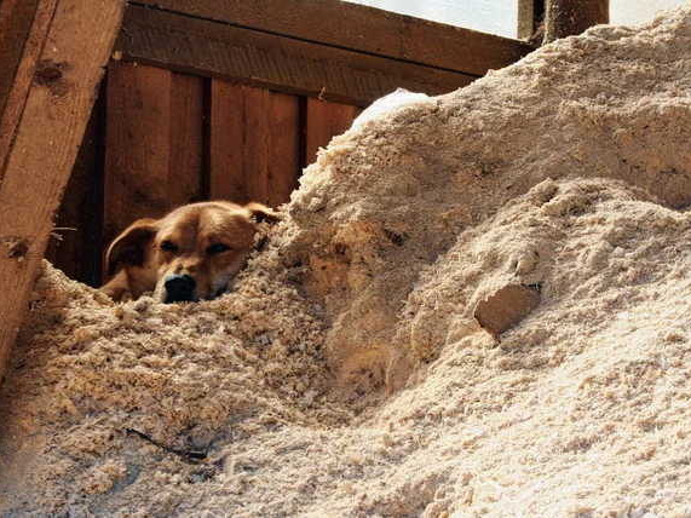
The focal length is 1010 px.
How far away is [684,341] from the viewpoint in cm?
217

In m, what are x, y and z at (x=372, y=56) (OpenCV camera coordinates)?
(0.13, -1.03, 5.13)

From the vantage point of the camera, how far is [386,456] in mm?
2366

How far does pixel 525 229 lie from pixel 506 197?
1.00 feet

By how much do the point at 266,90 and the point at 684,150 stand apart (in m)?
2.29

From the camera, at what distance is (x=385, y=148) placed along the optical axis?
3.43 m

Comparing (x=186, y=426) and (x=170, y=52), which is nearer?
(x=186, y=426)

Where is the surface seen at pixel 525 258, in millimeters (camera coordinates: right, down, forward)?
(483, -2, 2713)

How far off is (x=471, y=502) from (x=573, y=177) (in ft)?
4.45

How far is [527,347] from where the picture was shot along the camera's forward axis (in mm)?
2476

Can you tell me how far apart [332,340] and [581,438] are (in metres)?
1.22

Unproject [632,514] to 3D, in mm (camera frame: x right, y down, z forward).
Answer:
(493, 440, 1741)

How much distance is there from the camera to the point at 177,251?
4.63m

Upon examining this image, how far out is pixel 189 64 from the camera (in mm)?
4610

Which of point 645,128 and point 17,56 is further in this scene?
point 645,128

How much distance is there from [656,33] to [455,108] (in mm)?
767

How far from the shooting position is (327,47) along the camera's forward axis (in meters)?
4.99

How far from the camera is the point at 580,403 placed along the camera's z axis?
7.02 ft

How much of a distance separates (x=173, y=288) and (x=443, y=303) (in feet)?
5.69

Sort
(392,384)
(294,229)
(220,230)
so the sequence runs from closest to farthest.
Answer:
(392,384), (294,229), (220,230)

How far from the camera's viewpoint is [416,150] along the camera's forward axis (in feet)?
11.2

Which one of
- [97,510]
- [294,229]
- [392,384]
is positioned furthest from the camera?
[294,229]

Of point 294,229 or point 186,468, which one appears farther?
point 294,229
